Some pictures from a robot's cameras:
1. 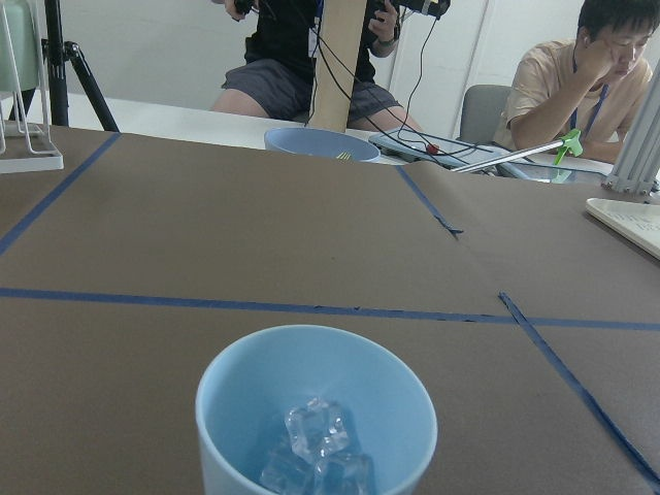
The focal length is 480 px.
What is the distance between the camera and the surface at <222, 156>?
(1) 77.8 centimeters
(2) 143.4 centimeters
1
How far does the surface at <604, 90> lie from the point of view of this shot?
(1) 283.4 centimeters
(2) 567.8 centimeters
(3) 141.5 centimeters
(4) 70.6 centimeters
3
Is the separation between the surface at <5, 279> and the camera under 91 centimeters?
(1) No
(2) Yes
2
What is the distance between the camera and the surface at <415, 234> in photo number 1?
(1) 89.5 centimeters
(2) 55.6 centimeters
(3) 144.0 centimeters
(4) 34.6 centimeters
2
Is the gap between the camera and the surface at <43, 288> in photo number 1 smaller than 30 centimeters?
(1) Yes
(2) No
2
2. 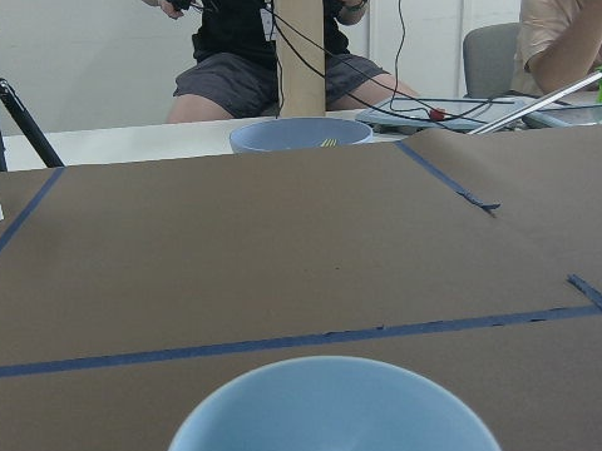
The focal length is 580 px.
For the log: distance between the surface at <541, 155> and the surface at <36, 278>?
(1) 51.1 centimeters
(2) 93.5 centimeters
1
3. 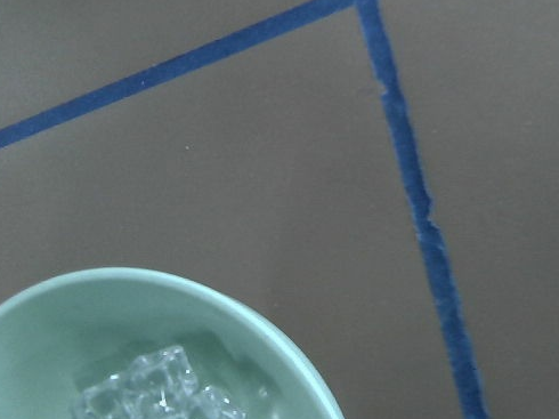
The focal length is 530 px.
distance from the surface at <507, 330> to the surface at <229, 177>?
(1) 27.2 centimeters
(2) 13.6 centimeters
2
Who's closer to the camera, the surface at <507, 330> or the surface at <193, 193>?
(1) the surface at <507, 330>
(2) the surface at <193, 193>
1
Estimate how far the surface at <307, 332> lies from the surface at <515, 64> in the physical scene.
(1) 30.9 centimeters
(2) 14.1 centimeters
2
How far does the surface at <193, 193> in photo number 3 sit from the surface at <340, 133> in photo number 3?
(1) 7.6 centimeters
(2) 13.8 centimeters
1
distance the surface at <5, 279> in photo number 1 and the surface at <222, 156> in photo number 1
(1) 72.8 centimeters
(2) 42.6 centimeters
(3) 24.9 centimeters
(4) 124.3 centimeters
2
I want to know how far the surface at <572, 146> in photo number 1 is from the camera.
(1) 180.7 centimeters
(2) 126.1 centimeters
2
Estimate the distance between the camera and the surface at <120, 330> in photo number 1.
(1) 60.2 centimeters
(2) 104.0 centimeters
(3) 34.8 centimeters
3
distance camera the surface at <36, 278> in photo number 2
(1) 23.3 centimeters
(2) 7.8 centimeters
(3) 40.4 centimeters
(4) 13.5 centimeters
3
